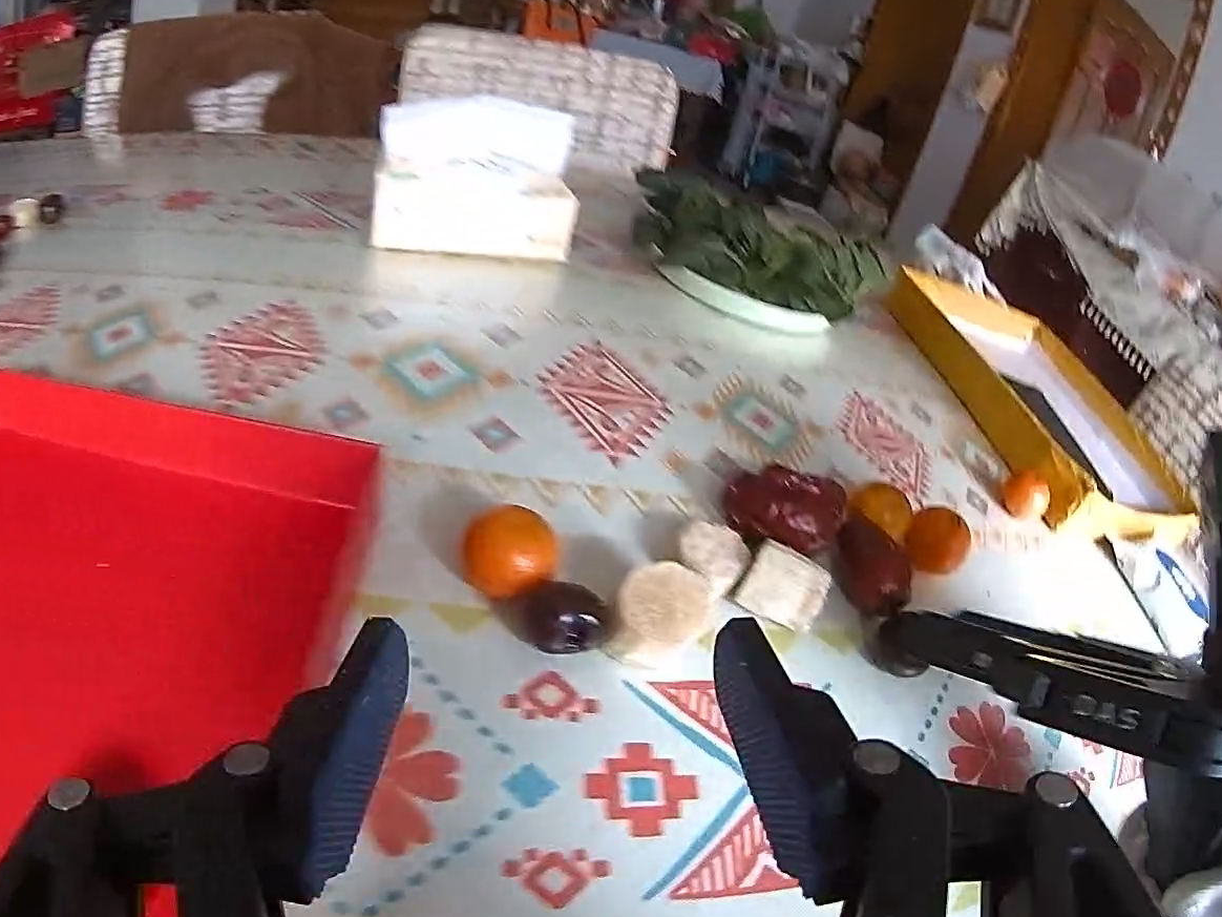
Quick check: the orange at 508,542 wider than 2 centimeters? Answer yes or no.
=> Yes
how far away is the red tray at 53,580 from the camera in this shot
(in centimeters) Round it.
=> 18 centimeters
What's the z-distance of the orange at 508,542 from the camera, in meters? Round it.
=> 0.22 meters
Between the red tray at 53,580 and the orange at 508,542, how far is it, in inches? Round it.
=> 7 inches
